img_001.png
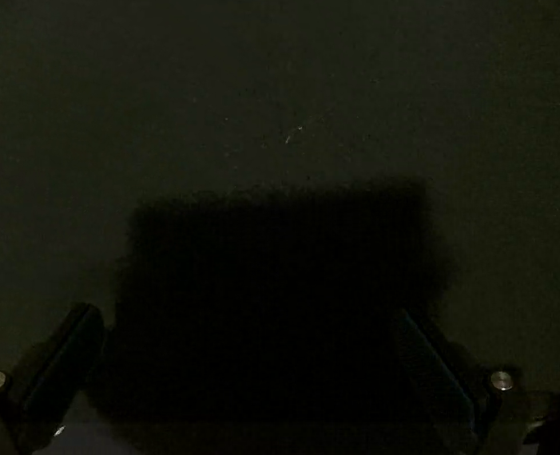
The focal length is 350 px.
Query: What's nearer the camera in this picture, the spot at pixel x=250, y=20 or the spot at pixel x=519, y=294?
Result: Looks like the spot at pixel x=519, y=294.
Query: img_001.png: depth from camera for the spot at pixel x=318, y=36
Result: About 115 millimeters from the camera.
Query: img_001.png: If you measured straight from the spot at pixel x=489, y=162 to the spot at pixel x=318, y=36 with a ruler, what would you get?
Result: Close to 75 millimeters.
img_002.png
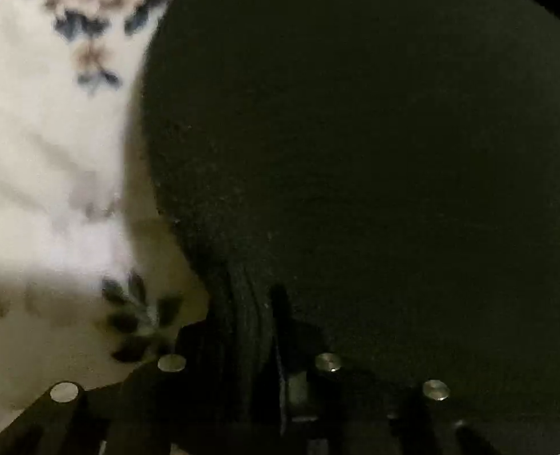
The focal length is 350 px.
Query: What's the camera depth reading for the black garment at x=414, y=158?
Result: I'd say 127 millimeters.
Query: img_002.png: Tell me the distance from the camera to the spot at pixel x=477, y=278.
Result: Roughly 123 millimeters.
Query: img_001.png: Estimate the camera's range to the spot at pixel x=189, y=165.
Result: 127 millimeters, roughly.
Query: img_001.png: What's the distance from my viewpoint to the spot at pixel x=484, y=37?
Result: The camera is 100 millimeters from the spot at pixel x=484, y=37.
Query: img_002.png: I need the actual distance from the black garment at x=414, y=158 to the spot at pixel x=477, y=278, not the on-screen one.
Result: roughly 54 millimeters
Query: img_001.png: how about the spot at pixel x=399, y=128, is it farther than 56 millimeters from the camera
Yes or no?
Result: Yes
